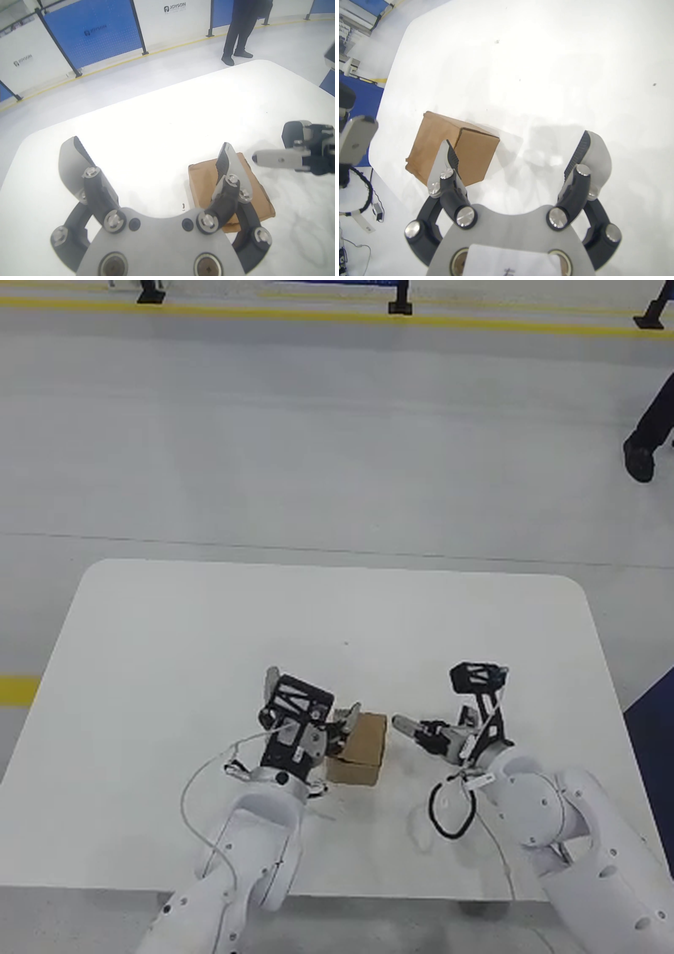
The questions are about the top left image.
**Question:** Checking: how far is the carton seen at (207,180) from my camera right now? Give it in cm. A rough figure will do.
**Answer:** Around 16 centimeters.

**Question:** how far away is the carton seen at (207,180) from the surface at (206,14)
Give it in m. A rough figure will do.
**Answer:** Around 3.36 meters.

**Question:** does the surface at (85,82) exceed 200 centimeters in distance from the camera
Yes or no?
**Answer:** Yes.

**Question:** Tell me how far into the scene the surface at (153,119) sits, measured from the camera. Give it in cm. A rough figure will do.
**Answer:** Around 37 centimeters.

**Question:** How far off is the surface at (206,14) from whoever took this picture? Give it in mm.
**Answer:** Around 2293 millimeters.

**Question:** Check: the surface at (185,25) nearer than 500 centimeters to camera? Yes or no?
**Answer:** Yes.

